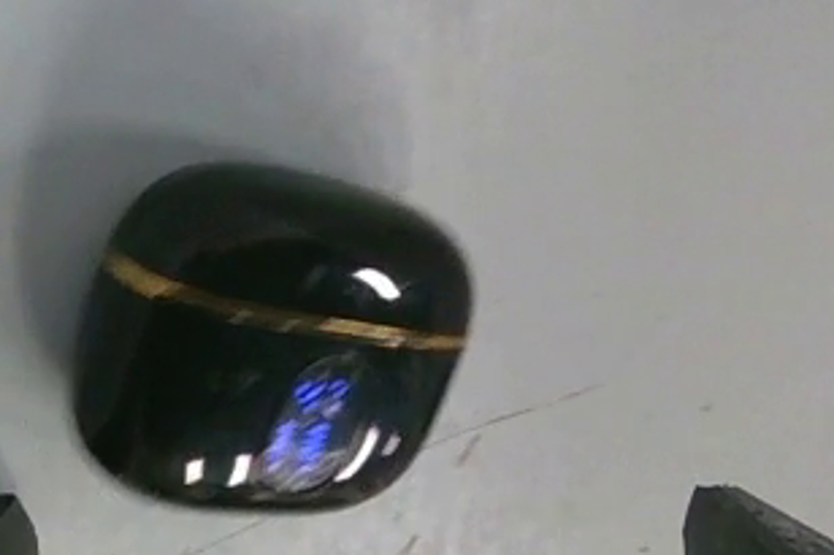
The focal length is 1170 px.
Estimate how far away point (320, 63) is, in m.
0.15
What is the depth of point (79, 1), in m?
0.13
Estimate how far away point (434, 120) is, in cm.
16.5
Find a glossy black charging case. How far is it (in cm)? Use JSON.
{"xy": [280, 334], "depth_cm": 13.6}
